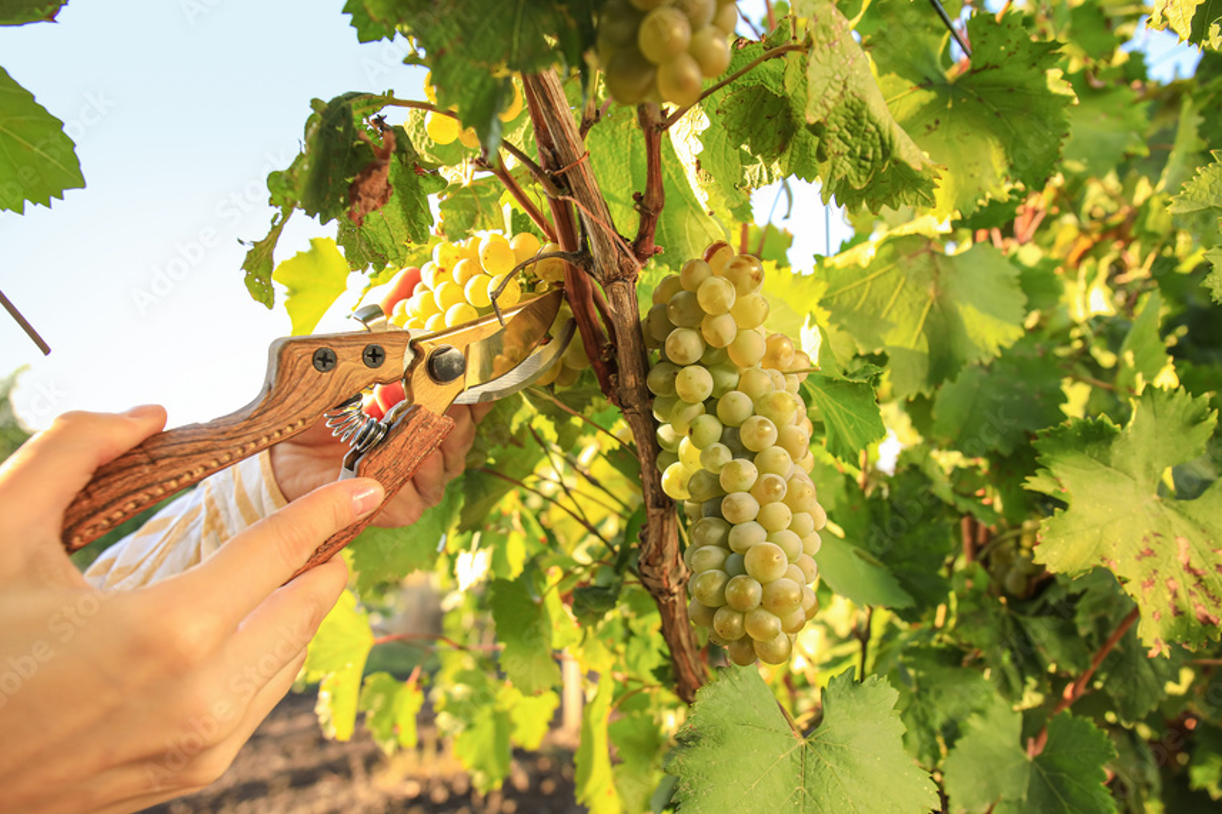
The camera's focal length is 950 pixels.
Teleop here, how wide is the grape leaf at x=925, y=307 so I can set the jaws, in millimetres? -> That'd be about 114 millimetres.
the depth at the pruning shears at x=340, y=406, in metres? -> Approximately 0.367 metres.
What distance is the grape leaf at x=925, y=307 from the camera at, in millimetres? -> Approximately 534 millimetres.
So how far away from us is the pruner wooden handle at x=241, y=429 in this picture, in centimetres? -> About 32.9 centimetres from the camera.
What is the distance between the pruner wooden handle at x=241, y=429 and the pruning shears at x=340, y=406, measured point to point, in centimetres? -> It's about 4.7 centimetres.
